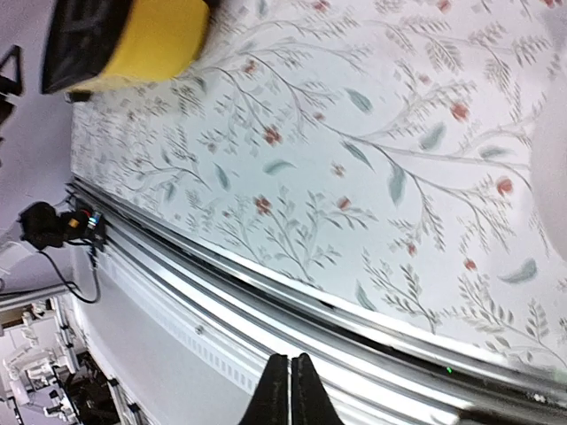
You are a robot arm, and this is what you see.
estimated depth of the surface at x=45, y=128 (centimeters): 58.6
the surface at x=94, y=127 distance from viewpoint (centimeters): 50.4
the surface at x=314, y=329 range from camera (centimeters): 26.2
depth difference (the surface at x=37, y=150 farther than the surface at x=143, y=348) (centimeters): 10.5
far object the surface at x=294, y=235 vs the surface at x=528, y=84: surface at x=294, y=235
